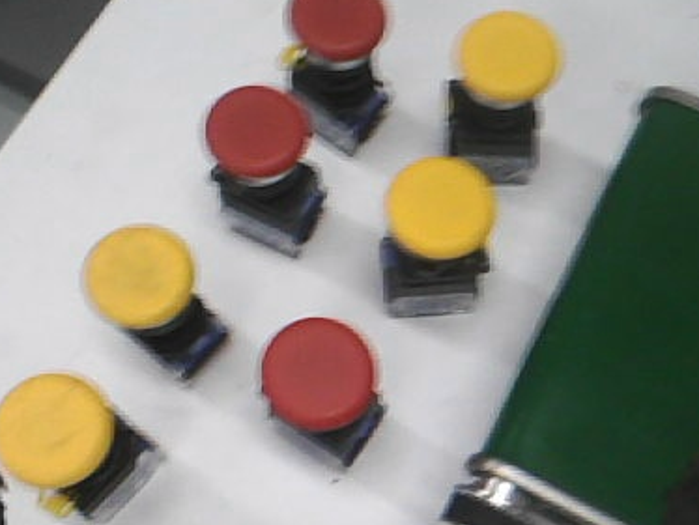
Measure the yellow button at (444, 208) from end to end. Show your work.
Physical span ≈ 3.6 cm
Edges: (387, 208), (494, 208)
Apparent span = 494 - 387 = 107 px
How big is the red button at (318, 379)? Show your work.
Physical span ≈ 3.7 cm
Edges: (318, 318), (318, 430)
Apparent span = 430 - 318 = 112 px
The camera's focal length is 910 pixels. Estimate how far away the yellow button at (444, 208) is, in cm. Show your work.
Depth = focal length × physical span / apparent span = 910 × 3.6 / 107 = 30.6 cm
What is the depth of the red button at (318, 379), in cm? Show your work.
Depth = focal length × physical span / apparent span = 910 × 3.7 / 112 = 30.1 cm
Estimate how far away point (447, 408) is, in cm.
36.3
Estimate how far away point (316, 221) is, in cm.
38.3
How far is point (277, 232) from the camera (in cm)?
36.7
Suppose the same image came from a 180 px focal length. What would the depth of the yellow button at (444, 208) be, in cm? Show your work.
Depth = focal length × physical span / apparent span = 180 × 3.6 / 107 = 6.1 cm
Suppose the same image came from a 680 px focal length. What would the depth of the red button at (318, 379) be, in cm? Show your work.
Depth = focal length × physical span / apparent span = 680 × 3.7 / 112 = 22.5 cm
